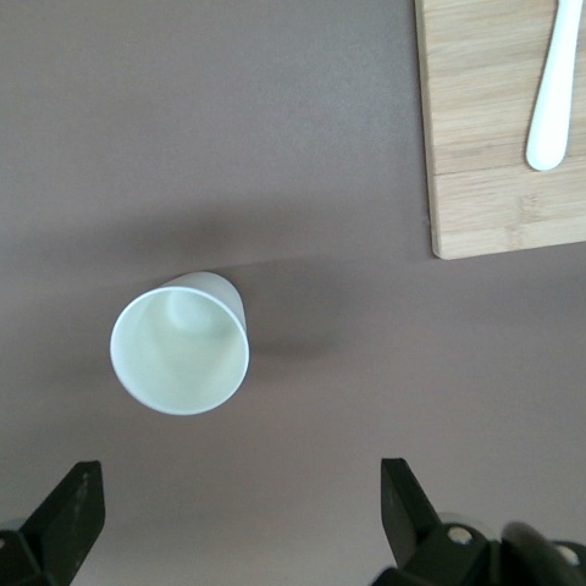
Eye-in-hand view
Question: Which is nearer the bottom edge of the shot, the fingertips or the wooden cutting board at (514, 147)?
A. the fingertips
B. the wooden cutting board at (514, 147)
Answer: A.

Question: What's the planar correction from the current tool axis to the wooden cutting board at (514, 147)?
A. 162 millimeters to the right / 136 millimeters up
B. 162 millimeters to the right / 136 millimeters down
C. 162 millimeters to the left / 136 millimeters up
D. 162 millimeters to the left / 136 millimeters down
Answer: A.

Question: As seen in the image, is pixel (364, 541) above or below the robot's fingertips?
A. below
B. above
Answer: A.

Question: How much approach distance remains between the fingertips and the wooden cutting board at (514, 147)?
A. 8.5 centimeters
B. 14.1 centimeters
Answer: B.

